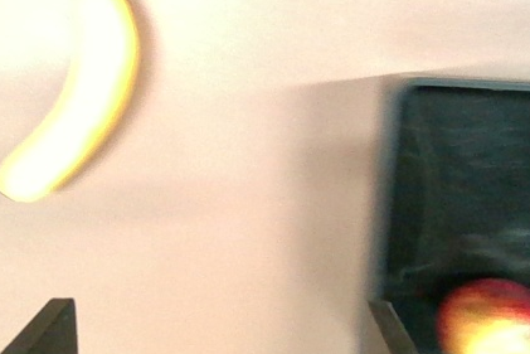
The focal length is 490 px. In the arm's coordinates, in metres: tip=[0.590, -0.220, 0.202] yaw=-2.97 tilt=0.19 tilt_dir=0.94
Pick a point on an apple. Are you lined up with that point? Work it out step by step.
Apple: pixel (496, 325)
Going straight down, the gripper lands at: (275, 163)
Gap right in the image ≈ 0.145 m
Gap up in the image ≈ -0.087 m
Image right, in the arm's axes = (cos(yaw), sin(yaw)) = (cos(-2.97), sin(-2.97)) = (-0.985, -0.171)
Image up, in the arm's axes = (-sin(yaw), cos(yaw)) = (0.171, -0.985)
Move = gap right * image right + gap up * image up = 0.145 * (-0.985, -0.171) + (-0.087) * (0.171, -0.985) = (-0.158, 0.061) m
New position = tip + move = (0.590, -0.220) + (-0.158, 0.061) = (0.432, -0.159) m
Length of the move = sqrt((-0.158)^2 + 0.061^2) = 0.169 m
Lined up (within 0.02 m)? 0.169 >= 0.02, so no
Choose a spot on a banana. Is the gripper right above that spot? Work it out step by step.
Banana: pixel (100, 82)
Going straight down, the gripper lands at: (275, 163)
Gap right in the image ≈ -0.117 m
Gap up in the image ≈ 0.065 m
Image right, in the arm's axes = (cos(yaw), sin(yaw)) = (cos(-2.97), sin(-2.97)) = (-0.985, -0.171)
Image up, in the arm's axes = (-sin(yaw), cos(yaw)) = (0.171, -0.985)
Move = gap right * image right + gap up * image up = -0.117 * (-0.985, -0.171) + 0.065 * (0.171, -0.985) = (0.126, -0.044) m
New position = tip + move = (0.590, -0.220) + (0.126, -0.044) = (0.716, -0.264) m
Length of the move = sqrt(0.126^2 + (-0.044)^2) = 0.133 m
Lined up (within 0.02 m)? 0.133 >= 0.02, so no
